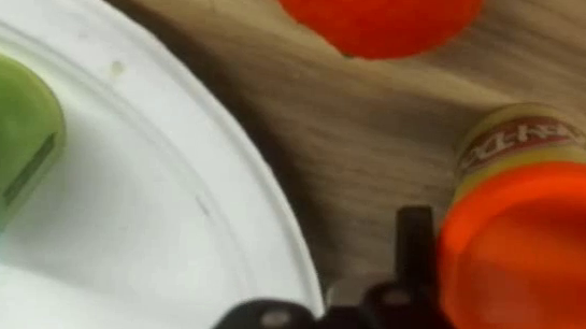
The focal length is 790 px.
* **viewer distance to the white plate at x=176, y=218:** 21.9 centimetres
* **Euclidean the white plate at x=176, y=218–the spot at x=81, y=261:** 3.2 centimetres
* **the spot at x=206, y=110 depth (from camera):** 18.4 centimetres
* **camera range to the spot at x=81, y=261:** 23.1 centimetres
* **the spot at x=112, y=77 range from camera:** 18.4 centimetres
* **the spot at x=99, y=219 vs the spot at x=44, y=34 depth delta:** 4.2 centimetres
